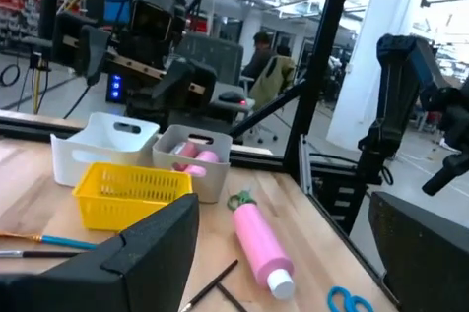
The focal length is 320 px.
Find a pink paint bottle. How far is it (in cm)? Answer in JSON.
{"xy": [269, 260], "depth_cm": 37.3}
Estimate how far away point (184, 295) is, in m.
0.348
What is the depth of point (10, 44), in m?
3.737
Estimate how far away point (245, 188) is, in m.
0.660
